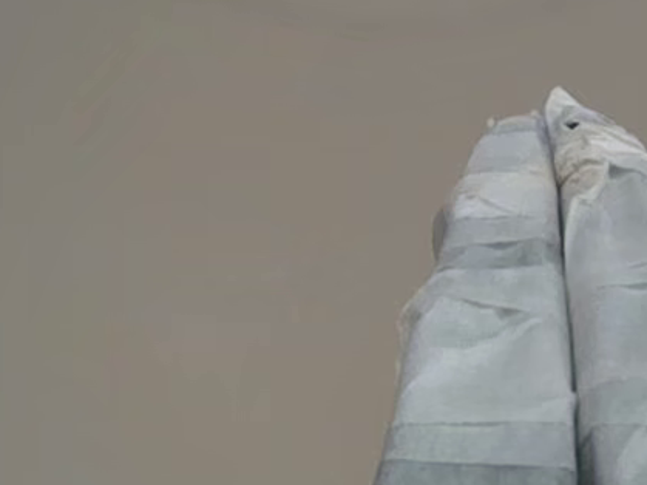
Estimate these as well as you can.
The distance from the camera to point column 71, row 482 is 25.7 cm.
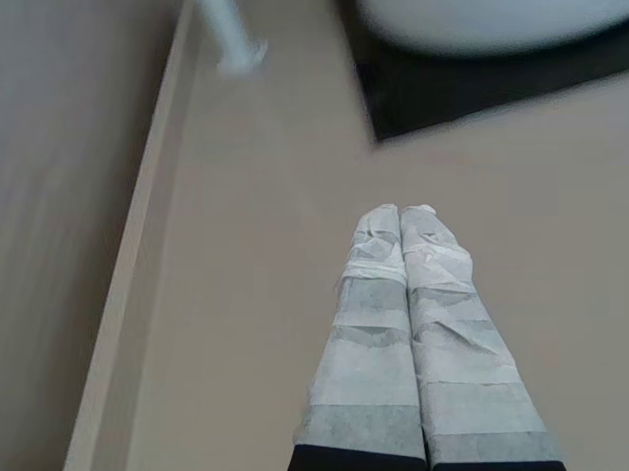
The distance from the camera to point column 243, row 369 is 30.5 cm.
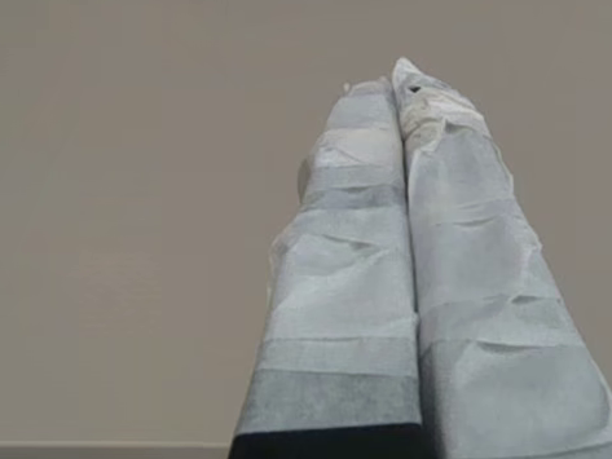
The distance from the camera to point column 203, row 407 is 24.5 cm.
